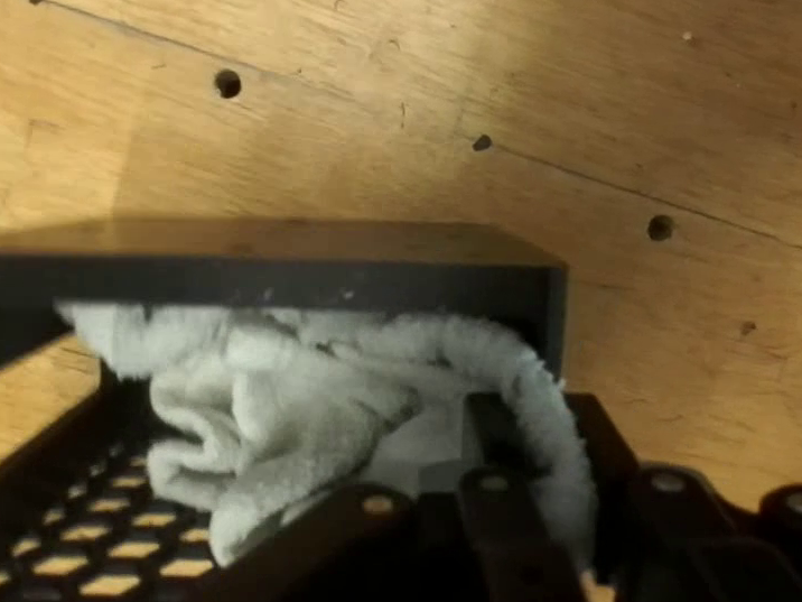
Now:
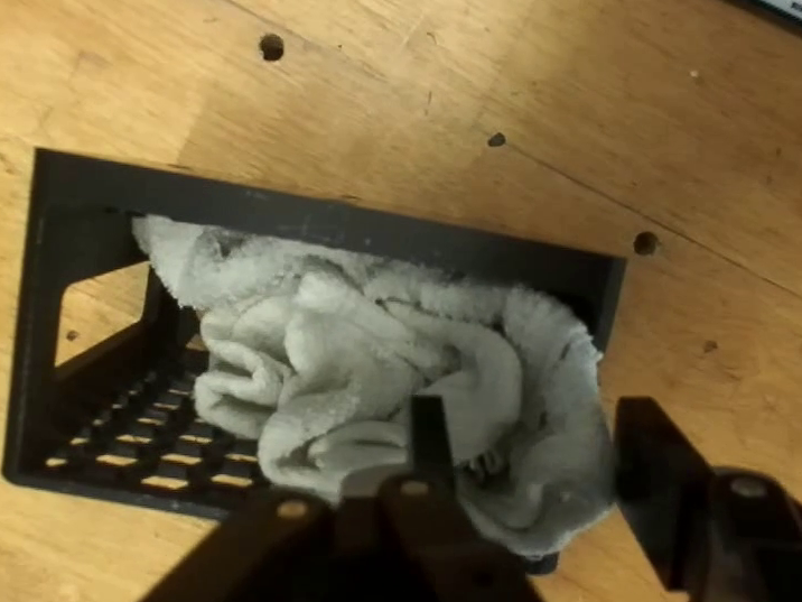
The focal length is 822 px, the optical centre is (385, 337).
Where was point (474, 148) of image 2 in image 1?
[459, 155]
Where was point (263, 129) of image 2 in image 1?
[232, 171]
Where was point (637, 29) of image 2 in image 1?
out of view
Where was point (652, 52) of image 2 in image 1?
[637, 20]
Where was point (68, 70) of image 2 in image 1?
[21, 141]
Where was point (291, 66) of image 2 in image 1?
[251, 100]
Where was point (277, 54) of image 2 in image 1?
[234, 90]
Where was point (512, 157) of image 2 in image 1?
[501, 158]
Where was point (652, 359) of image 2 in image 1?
[686, 350]
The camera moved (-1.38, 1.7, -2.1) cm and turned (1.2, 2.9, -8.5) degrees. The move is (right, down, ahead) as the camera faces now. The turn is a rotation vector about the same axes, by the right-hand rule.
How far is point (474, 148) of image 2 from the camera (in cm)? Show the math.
Same point in image 1: (459, 155)
Lens distortion: small
Without the rotation = (459, 155) rotated by (-1.2, -2.9, 8.5) degrees = (442, 183)
Shift in y = 183 - 148 = 35 px
Pixels from centre = 183 - 337 = -154 px
Depth = (focal length × move down - pixels from centre × move ahead) / shift = (822 × 1.7 - (-154) × (-2.1)) / 35 = (1397.4 - 323.4) / 35 = 1074 / 35 = 30.7 cm
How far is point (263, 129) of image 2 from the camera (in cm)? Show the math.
Same point in image 1: (232, 171)
Lens distortion: small
Without the rotation = (232, 171) rotated by (-1.2, -2.9, 8.5) degrees = (215, 163)
Shift in x = 215 - 263 = -48 px
Pixels from centre = 215 - 385 = -170 px
Depth = (focal length × move right - pixels from centre × move ahead) / shift = (822 × (-1.38) - (-170) × (-2.1)) / (-48) = (-1134.36 - 357) / (-48) = -1491.36 / (-48) = 31.1 cm
